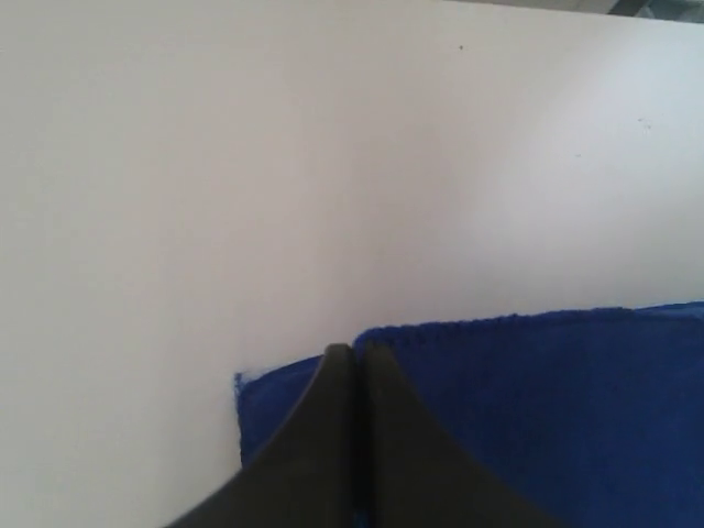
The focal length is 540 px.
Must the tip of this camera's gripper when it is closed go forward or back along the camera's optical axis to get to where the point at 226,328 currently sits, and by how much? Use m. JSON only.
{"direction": "forward", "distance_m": 0.113}

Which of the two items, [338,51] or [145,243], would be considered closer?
[145,243]

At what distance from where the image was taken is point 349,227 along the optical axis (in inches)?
10.75

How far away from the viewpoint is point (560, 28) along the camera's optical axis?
0.390 metres

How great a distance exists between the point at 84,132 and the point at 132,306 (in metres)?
0.094

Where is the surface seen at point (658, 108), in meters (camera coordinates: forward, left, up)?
(0.373, -0.210, 0.090)

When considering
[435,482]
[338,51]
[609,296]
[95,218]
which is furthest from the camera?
[338,51]

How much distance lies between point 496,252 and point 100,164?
7.90 inches

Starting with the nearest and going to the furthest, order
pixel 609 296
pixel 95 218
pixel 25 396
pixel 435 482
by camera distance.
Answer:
pixel 435 482 < pixel 25 396 < pixel 95 218 < pixel 609 296

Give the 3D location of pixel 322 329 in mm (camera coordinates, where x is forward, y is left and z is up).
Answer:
(243, 12, -40)

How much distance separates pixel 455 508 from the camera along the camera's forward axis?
6.2cm

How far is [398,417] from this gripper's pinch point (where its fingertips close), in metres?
0.035

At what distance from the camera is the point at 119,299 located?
0.228 metres

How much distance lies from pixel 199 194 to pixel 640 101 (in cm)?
30.1

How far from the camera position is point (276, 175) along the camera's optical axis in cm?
27.7

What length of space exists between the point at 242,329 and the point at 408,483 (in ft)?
0.575

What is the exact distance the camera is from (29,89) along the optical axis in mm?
265

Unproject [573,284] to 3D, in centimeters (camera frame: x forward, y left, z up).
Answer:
(28.5, -11.7, -2.3)

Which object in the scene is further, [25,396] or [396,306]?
[396,306]

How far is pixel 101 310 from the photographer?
0.223m

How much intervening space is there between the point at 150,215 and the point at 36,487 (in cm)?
11.6

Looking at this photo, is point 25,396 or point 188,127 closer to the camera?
point 25,396

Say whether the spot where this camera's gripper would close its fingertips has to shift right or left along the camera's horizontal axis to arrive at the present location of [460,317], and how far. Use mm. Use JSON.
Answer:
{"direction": "right", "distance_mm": 51}

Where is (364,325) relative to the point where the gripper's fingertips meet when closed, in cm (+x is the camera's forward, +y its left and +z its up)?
(12.9, -0.5, -0.7)

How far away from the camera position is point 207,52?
11.96 inches

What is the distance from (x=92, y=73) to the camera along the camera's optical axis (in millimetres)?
279

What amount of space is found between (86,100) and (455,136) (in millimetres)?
199
